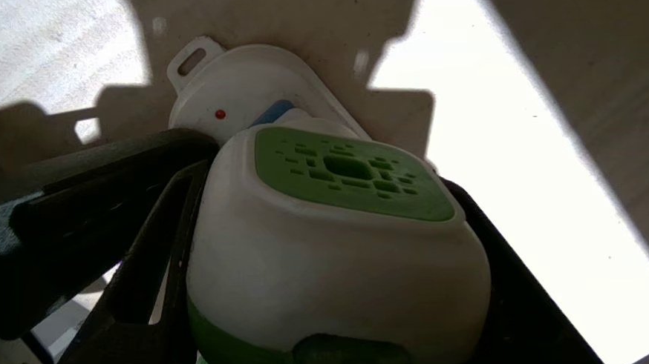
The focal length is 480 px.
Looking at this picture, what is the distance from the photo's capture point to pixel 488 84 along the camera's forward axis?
0.180 meters

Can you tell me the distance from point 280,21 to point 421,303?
112mm

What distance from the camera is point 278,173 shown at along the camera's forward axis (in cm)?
8.5

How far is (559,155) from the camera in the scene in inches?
7.79

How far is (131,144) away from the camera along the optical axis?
13.4cm

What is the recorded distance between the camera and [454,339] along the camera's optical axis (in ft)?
0.263

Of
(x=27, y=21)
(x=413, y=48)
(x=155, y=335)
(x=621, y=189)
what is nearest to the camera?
(x=155, y=335)

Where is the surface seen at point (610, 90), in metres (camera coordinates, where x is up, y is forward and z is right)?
(0.034, 0.191, 0.106)

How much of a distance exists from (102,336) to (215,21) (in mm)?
113

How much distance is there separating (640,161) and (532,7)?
8.3cm

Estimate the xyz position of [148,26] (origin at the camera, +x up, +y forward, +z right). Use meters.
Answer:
(0.050, 0.150, -0.057)

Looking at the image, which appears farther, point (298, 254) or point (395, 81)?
point (395, 81)

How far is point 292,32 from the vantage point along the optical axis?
0.524ft

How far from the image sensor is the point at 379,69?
17.0 centimetres

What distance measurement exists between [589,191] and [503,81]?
0.065 m

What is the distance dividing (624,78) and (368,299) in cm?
16.6

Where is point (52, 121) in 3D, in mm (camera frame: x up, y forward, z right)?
(21, 157, -93)

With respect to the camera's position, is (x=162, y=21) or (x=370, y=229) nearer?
(x=370, y=229)

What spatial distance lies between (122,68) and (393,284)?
0.122 meters

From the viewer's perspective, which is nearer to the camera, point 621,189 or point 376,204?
point 376,204

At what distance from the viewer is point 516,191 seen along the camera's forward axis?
0.201 meters

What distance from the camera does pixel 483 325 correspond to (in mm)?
84

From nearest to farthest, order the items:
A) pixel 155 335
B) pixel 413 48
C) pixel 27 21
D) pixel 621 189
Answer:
1. pixel 155 335
2. pixel 27 21
3. pixel 413 48
4. pixel 621 189
